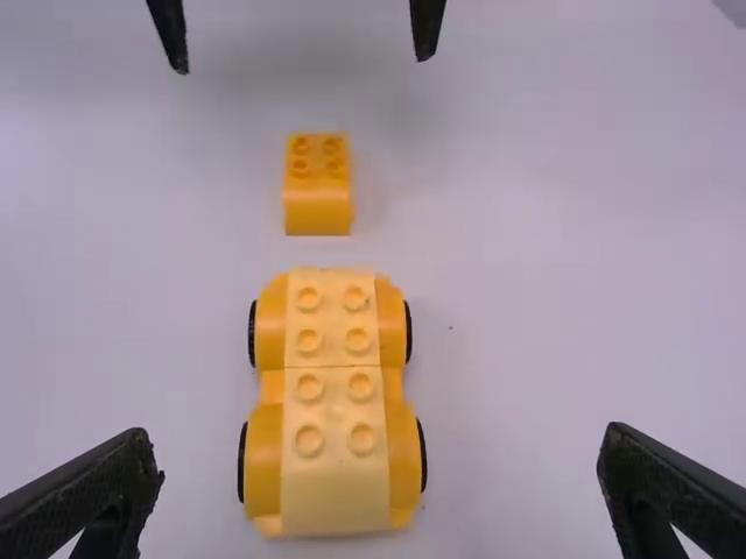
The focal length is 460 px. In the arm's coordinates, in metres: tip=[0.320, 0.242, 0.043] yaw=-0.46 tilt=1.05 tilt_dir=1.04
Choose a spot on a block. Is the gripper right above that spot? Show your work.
Block: at (317, 186)
Spot straight below the gripper: (360, 490)
Offset right in the image ≈ -0.020 m
Offset up in the image ≈ 0.133 m
Image right, in the arm's axes = (cos(yaw), sin(yaw)) = (cos(-0.46), sin(-0.46)) = (0.896, -0.444)
Image up, in the arm's axes = (-sin(yaw), cos(yaw)) = (0.444, 0.896)
Move = offset right · image right + offset up · image up = -0.020 · (0.896, -0.444) + 0.133 · (0.444, 0.896) = (0.041, 0.128) m
Goal = tip + move = (0.320, 0.242) + (0.041, 0.128) = (0.361, 0.370) m
Length of the move = √(0.041² + 0.128²) = 0.134 m
Lined up (within 0.02 m)? 0.134 ≥ 0.02, so no
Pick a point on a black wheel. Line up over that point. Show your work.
Black wheel: at (423, 453)
Spot straight below the gripper: (360, 490)
Offset right in the image ≈ 0.021 m
Offset up in the image ≈ 0.014 m
Image right, in the arm's axes = (cos(yaw), sin(yaw)) = (cos(-0.46), sin(-0.46)) = (0.896, -0.444)
Image up, in the arm's axes = (-sin(yaw), cos(yaw)) = (0.444, 0.896)
Move = offset right · image right + offset up · image up = 0.021 · (0.896, -0.444) + 0.014 · (0.444, 0.896) = (0.025, 0.003) m
Goal = tip + move = (0.320, 0.242) + (0.025, 0.003) = (0.345, 0.245) m
Length of the move = √(0.025² + 0.003²) = 0.025 m
Already lined up (within 0.02 m)? 0.025 ≥ 0.02, so no
